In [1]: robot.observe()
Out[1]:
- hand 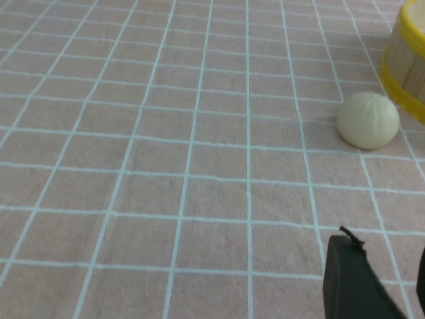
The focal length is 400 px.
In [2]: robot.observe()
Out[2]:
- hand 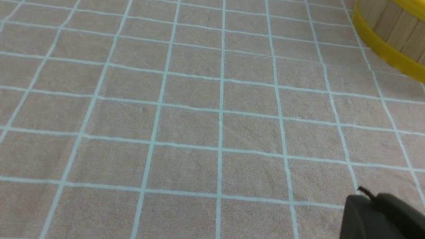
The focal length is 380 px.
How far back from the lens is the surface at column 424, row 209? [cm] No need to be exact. approximately 25cm
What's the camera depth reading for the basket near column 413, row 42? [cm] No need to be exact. approximately 35cm
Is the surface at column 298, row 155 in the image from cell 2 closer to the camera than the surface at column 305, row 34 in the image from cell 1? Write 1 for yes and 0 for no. 1
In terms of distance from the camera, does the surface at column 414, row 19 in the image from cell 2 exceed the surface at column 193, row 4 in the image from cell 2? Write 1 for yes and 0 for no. 0
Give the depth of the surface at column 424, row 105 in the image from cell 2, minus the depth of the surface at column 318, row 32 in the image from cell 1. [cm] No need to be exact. -17cm
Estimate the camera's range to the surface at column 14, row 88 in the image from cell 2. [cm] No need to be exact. approximately 29cm
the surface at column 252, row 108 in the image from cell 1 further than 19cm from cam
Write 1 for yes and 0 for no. 1
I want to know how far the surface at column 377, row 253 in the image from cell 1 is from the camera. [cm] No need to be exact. approximately 26cm
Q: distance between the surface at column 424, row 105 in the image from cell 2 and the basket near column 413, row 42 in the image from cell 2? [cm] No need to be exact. approximately 6cm
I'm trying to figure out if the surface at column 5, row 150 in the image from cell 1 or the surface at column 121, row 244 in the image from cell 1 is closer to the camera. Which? the surface at column 121, row 244 in the image from cell 1
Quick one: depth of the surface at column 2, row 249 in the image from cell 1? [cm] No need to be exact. approximately 25cm
